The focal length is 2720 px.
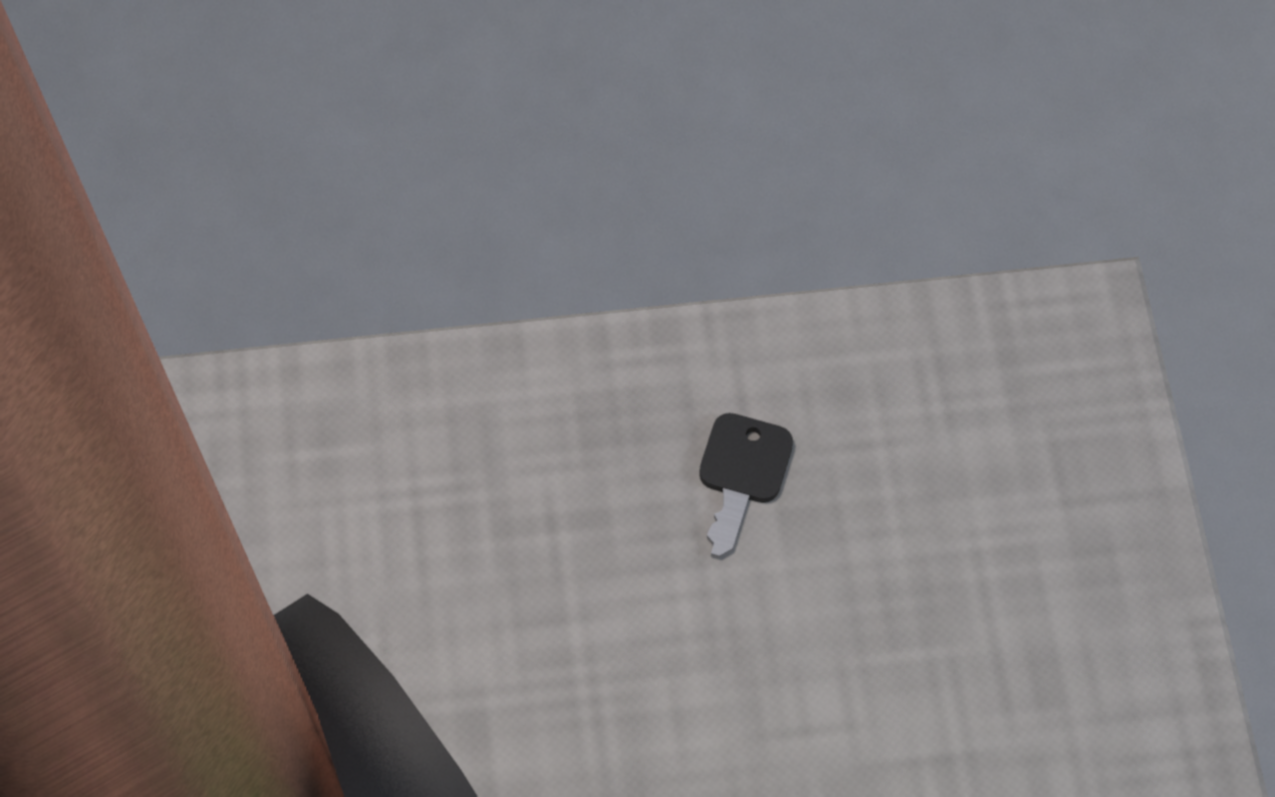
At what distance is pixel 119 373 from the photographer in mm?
401

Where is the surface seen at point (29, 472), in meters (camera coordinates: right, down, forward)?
(-0.086, 0.011, 0.386)

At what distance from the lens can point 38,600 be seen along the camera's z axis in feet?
1.314

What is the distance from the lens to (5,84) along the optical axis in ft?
1.197

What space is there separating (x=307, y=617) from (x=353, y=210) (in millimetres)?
1221

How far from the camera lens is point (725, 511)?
0.708m

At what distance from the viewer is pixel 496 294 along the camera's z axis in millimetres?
1715

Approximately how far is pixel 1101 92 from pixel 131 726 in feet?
4.719

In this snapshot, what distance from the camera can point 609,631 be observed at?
27.38 inches

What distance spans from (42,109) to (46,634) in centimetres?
7.9

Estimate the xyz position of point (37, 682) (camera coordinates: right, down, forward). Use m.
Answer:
(-0.091, 0.043, 0.411)

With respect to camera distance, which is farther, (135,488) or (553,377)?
(553,377)

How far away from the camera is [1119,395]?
0.728 meters

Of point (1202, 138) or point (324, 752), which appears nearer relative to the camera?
point (324, 752)

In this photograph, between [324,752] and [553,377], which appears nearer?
[324,752]

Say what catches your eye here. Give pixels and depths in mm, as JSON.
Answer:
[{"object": "key", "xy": [742, 471], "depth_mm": 713}]

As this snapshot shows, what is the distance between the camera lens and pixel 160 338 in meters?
1.697

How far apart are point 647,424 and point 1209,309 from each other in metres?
1.060
